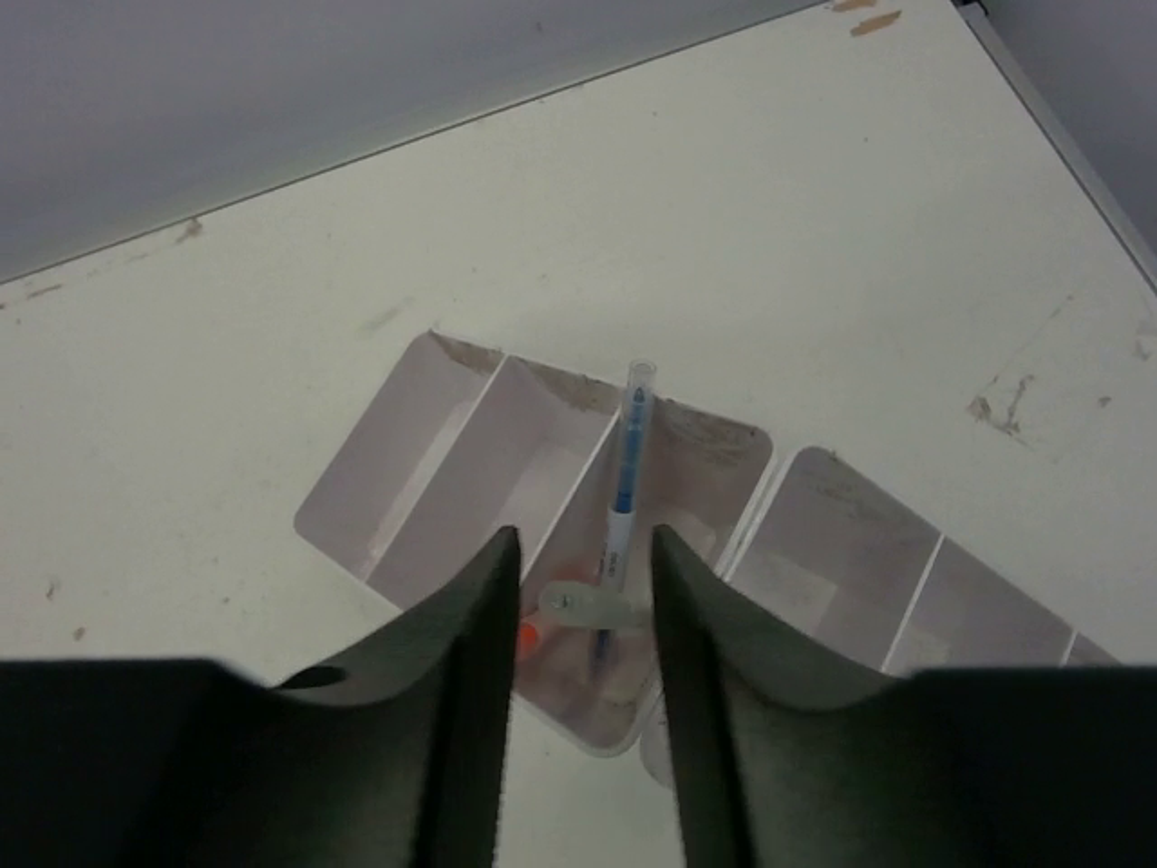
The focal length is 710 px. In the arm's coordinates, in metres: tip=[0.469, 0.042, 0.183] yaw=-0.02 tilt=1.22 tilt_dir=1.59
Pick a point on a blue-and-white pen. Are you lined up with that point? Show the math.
Blue-and-white pen: at (640, 380)
Where the gripper would land if lowered vertically: (619, 594)
Gap right in the picture ≈ 0.011 m
Gap up in the picture ≈ 0.056 m
Picture right, in the arm's axes = (cos(yaw), sin(yaw)) = (cos(-0.02), sin(-0.02)) = (1.000, -0.020)
Picture up, in the arm's axes = (-sin(yaw), cos(yaw)) = (0.020, 1.000)
Move = gap right × picture right + gap up × picture up = 0.011 × (1.000, -0.020) + 0.056 × (0.020, 1.000) = (0.012, 0.056) m
New position = tip + move = (0.469, 0.042) + (0.012, 0.056) = (0.481, 0.098) m
Distance to move = √(0.012² + 0.056²) = 0.057 m
Lined up (within 0.02 m)? 0.057 ≥ 0.02, so no
